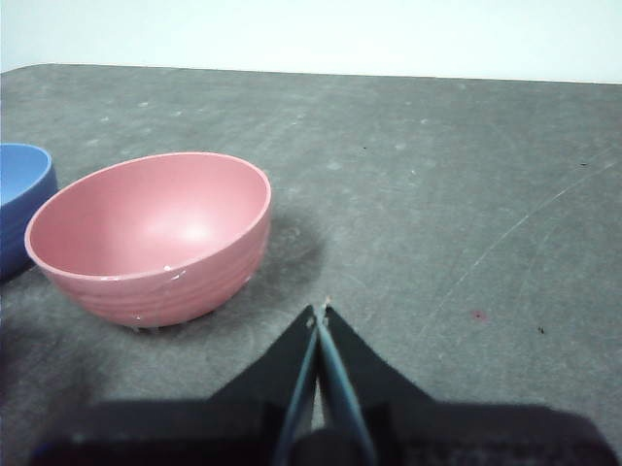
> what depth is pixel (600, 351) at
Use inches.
10.2 in
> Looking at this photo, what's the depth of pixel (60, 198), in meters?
0.297 m
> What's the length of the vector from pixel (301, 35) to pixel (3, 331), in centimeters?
63.9 cm
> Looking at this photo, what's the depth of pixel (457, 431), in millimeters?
54 mm
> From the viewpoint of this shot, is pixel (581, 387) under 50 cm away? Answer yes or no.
yes
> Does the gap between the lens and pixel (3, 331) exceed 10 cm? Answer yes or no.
yes
